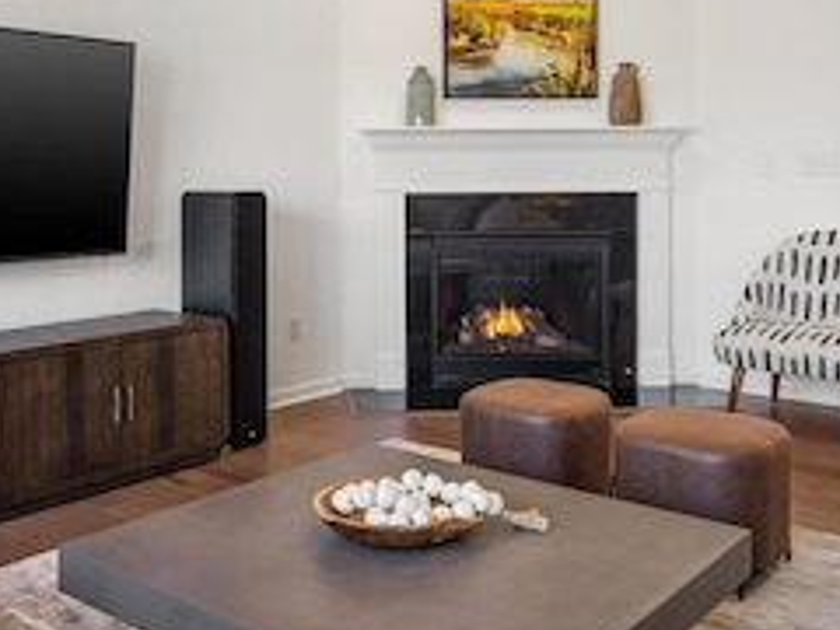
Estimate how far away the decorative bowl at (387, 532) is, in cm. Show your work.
Edges: (313, 496), (474, 531)
Actual span: about 34.6 cm
Span in the image = sqrt((474 - 313)^2 + (531 - 496)^2) = 165 px
Focal length: about 1030 px
Depth = focal length * actual span / span in the image = 1030 * 34.6 / 165 = 216.0 cm
